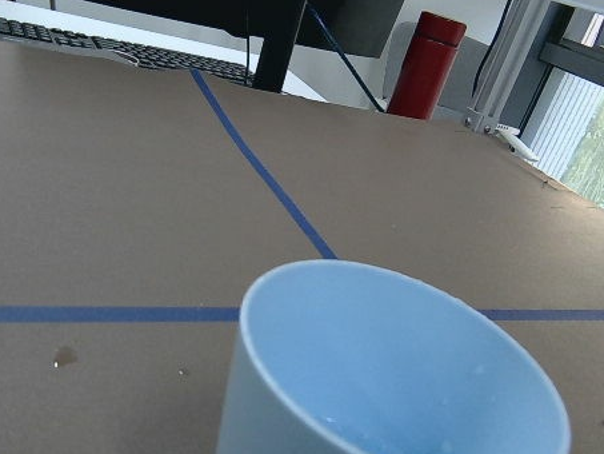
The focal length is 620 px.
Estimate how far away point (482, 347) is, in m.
0.16
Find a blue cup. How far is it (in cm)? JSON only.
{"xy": [386, 411], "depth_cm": 18.3}
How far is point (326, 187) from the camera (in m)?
0.47
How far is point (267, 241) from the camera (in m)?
0.36
